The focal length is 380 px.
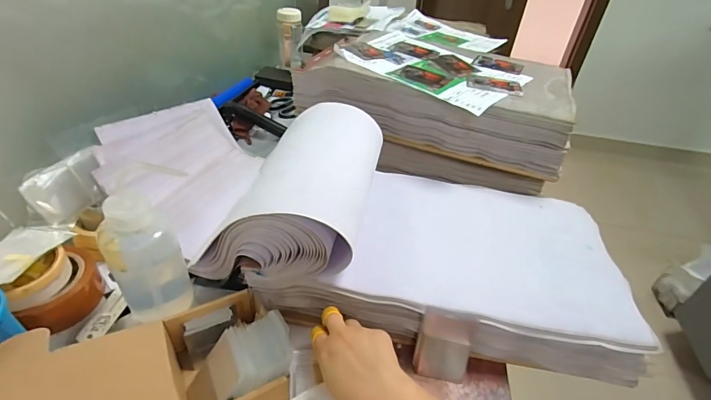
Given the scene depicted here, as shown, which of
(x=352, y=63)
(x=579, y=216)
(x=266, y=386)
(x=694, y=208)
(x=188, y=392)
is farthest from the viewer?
(x=694, y=208)

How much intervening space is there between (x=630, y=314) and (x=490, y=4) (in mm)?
1421

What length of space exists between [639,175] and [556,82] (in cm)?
163.5

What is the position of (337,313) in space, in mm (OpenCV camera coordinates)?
(-20, 126, 421)

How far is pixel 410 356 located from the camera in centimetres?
45.2

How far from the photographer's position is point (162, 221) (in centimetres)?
55.1

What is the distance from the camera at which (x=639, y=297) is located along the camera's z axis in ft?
4.954

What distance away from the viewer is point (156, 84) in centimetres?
104.8

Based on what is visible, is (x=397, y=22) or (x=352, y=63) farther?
(x=397, y=22)

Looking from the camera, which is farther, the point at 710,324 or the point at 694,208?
the point at 694,208

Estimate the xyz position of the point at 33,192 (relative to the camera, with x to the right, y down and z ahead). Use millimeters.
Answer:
(-403, -10, 480)

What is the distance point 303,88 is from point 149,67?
1.969 ft

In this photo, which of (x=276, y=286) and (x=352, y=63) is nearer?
(x=276, y=286)

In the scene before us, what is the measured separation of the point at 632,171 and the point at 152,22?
2.190 meters

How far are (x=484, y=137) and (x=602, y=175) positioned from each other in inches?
74.81

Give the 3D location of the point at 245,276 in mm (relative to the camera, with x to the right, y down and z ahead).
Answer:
(-129, 90, 449)

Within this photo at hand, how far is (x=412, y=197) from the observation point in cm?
57.9

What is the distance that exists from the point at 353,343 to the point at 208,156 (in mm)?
428

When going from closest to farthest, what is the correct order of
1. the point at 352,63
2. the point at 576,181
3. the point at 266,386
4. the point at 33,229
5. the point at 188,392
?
the point at 266,386 < the point at 188,392 < the point at 33,229 < the point at 352,63 < the point at 576,181

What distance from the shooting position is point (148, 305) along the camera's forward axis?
18.64 inches

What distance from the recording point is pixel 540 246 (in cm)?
50.5

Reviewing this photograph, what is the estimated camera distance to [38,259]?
1.448 feet

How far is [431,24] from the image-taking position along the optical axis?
1.076 metres
